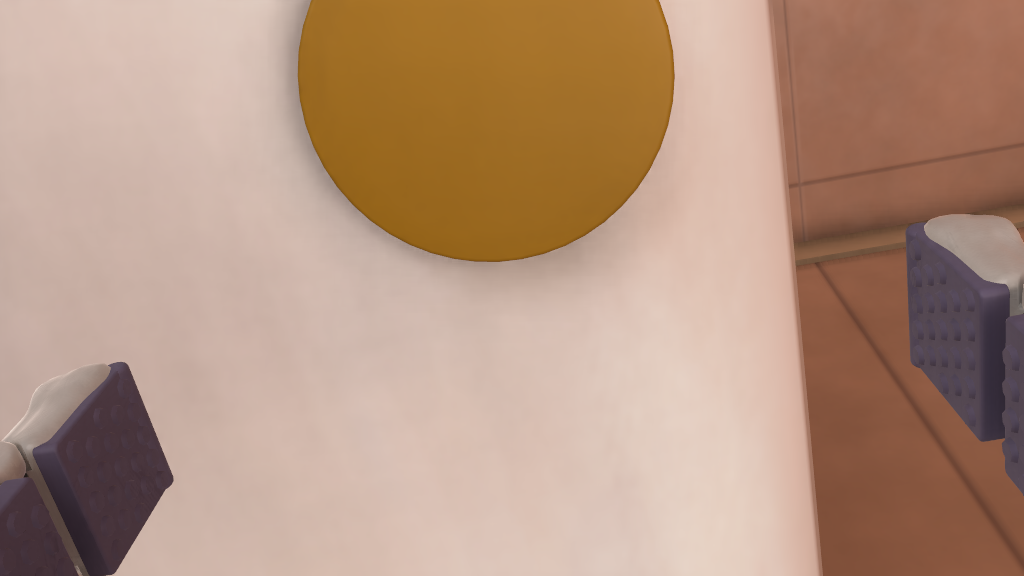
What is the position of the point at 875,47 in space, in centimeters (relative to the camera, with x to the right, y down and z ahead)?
(40.5, -26.8, 109.4)

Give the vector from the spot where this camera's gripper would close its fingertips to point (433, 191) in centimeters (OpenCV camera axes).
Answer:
(-1.6, -3.0, 4.6)

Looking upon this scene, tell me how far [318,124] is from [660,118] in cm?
6.6

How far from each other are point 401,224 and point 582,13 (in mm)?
55

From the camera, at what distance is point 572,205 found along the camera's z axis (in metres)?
0.196

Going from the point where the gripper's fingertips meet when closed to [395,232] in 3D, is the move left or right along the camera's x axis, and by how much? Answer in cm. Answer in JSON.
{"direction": "left", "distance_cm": 2.4}

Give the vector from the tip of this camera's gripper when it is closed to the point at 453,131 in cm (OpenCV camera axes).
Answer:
(-1.2, -4.1, 4.1)

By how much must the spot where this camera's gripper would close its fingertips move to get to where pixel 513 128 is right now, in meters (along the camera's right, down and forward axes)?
(0.000, -0.042, 0.041)

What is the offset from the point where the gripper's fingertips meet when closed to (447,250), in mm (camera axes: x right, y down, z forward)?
(-14, -18, 51)

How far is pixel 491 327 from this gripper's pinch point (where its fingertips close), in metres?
0.070

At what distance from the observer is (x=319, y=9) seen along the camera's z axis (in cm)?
18.2

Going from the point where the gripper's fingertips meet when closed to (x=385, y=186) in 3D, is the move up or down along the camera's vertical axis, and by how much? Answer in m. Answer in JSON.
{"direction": "up", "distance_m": 0.031}

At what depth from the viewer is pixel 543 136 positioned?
19.0cm

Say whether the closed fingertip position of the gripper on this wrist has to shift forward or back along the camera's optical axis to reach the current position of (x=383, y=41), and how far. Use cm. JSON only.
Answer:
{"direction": "forward", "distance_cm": 3.4}

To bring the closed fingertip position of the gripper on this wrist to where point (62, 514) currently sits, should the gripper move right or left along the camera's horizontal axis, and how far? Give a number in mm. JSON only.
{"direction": "left", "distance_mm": 62}

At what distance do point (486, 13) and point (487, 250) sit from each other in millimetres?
47

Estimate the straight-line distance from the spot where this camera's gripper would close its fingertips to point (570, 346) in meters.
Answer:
0.072

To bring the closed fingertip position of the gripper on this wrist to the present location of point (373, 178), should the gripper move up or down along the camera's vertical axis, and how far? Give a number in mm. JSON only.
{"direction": "up", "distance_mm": 32}

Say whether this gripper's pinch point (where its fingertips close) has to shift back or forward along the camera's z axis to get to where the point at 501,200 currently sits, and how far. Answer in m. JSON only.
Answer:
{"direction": "forward", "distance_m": 0.047}

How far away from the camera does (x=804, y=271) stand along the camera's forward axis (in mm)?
1131
